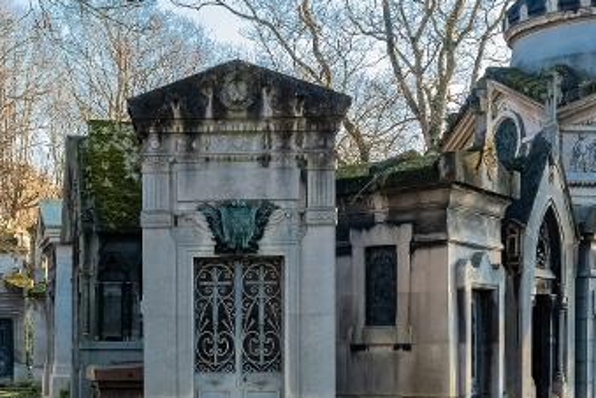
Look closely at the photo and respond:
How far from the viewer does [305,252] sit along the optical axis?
1208cm

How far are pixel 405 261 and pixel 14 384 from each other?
2081 centimetres

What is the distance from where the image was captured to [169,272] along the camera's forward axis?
12.0 meters

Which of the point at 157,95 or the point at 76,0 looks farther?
the point at 76,0

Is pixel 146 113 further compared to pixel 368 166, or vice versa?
pixel 368 166

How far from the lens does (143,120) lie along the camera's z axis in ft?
39.4

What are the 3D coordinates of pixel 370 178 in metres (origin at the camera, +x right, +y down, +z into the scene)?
(0.89, -0.25, 14.90)

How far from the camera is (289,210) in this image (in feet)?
39.6

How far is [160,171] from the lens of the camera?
1206 centimetres

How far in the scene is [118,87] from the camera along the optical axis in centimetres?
4390

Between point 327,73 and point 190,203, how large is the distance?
21.0 m

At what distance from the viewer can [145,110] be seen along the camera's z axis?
12022 millimetres

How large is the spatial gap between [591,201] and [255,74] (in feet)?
54.3

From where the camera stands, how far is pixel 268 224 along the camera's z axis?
12047 mm

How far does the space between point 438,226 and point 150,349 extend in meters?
3.92

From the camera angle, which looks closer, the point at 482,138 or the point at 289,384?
the point at 289,384

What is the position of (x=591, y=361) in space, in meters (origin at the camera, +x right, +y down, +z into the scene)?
(4.22, 2.34, 17.70)

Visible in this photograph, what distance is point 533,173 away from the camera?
53.3 ft

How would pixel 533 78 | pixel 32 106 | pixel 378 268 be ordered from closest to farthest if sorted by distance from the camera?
pixel 378 268 < pixel 533 78 < pixel 32 106

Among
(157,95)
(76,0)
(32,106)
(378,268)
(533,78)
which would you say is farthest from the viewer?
(32,106)

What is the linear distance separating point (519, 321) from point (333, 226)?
4.61 meters

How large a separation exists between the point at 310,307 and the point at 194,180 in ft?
5.67

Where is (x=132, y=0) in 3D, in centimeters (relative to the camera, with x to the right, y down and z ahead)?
(-245, -293, 1753)
